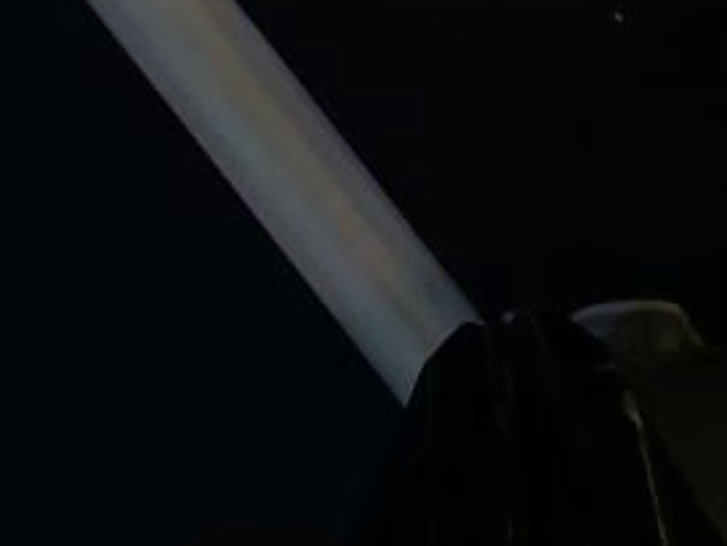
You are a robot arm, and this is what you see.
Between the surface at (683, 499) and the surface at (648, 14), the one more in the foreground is the surface at (683, 499).
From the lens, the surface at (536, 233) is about 627 millimeters away.
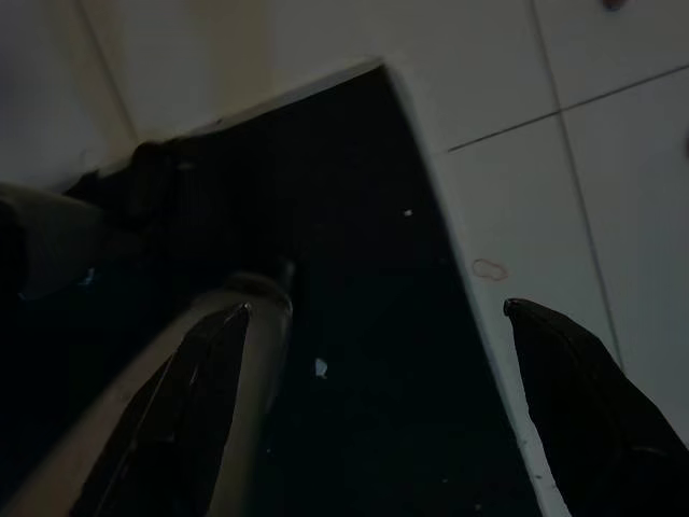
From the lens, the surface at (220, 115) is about 607 millimeters away.
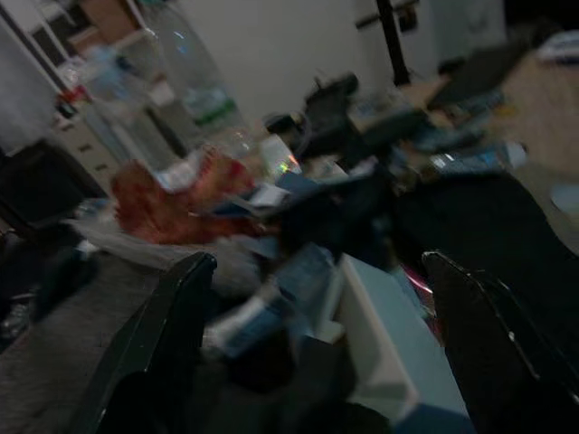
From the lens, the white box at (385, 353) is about 149 millimeters away.
